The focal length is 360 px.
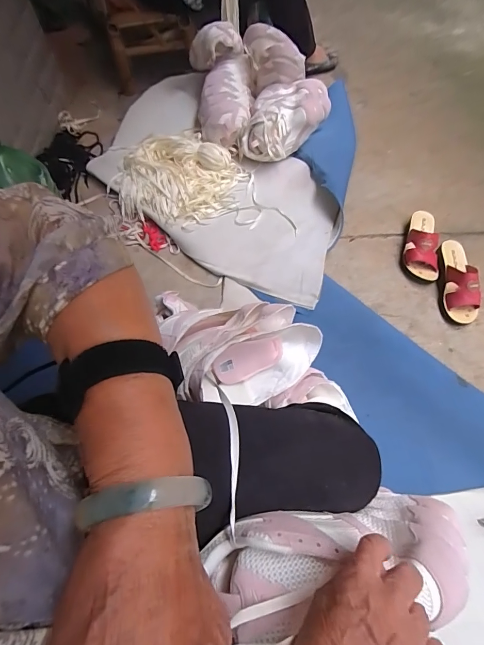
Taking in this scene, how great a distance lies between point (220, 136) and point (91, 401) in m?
1.013

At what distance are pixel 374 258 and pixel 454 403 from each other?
16.35 inches

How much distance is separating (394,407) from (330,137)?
2.598ft

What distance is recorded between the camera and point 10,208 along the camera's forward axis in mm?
218

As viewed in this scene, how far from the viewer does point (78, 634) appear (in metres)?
0.134

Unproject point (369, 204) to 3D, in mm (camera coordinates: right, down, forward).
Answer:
(372, -345, 1058)

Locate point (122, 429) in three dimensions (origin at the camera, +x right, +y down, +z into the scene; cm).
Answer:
(-5.9, 5.2, 17.8)

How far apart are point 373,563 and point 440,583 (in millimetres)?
74

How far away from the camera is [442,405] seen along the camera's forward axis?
745 millimetres

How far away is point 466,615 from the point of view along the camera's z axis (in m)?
0.651

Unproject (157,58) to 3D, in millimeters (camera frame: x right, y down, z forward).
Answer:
(-271, -845, 1159)

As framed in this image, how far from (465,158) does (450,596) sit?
1.218 metres

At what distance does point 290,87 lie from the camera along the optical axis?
1.044 metres

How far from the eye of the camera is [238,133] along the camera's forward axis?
103.8cm

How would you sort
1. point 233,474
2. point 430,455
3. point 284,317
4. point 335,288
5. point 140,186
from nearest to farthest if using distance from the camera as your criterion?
1. point 233,474
2. point 284,317
3. point 430,455
4. point 335,288
5. point 140,186

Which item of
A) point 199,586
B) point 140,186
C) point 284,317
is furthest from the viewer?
point 140,186

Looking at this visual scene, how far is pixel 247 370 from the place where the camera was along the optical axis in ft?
2.093

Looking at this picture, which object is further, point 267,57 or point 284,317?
point 267,57

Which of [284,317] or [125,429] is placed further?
[284,317]

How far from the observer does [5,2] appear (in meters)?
0.847

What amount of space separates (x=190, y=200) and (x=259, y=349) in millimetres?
571

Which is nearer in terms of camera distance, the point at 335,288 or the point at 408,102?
the point at 335,288

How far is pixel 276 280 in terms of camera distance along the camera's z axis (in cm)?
90.3
